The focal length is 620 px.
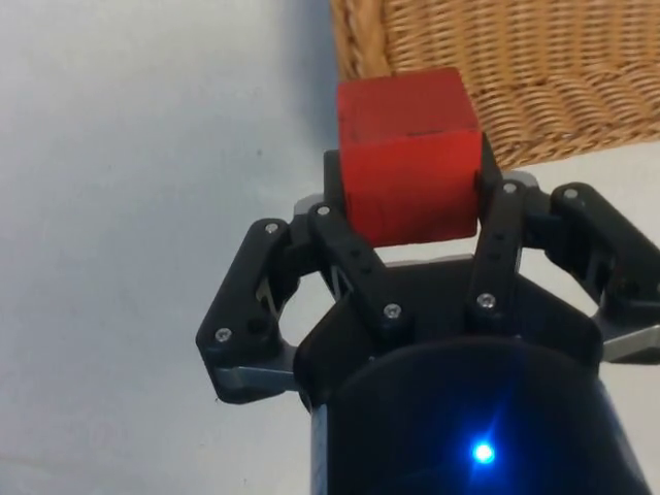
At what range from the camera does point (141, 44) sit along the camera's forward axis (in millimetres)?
390

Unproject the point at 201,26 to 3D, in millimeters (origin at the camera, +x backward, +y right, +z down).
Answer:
(-387, -80, -142)

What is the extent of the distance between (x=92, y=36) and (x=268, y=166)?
5.39 inches

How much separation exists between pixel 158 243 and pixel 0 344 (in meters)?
0.168

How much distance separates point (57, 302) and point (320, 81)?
10.68 inches

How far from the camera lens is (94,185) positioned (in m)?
0.442

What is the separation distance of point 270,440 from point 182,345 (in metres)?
0.150

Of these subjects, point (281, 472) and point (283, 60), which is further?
point (281, 472)

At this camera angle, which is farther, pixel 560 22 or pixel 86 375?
pixel 86 375

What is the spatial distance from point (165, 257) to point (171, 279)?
2.2cm

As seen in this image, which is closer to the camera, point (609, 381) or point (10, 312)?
point (10, 312)

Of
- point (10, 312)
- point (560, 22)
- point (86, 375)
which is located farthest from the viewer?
point (86, 375)

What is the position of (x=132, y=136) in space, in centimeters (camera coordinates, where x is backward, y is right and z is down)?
(-42.4, -13.4, -8.2)

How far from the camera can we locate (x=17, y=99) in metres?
0.403

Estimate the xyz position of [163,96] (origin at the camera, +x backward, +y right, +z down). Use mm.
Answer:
(-410, -110, -105)

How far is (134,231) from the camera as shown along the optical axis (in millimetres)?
467

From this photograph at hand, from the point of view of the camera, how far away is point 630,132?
0.396 metres

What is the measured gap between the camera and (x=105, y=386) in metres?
0.557

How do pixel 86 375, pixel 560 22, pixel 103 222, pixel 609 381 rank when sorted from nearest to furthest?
pixel 560 22 → pixel 103 222 → pixel 86 375 → pixel 609 381

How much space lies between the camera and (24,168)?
430 millimetres

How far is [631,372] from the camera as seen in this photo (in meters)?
0.613

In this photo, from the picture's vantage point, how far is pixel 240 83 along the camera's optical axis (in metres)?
0.410

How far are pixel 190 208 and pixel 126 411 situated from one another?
22.8 cm
